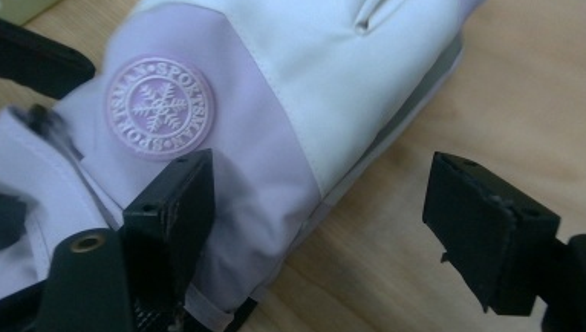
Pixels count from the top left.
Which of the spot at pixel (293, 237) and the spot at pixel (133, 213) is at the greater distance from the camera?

the spot at pixel (293, 237)

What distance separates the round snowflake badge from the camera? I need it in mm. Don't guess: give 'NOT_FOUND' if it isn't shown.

107 millimetres

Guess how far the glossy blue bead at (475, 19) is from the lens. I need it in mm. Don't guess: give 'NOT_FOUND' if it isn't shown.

NOT_FOUND

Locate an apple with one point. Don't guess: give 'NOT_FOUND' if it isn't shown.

NOT_FOUND

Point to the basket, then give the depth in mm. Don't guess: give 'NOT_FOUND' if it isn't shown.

NOT_FOUND

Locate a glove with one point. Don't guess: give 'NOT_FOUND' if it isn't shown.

(270, 68)

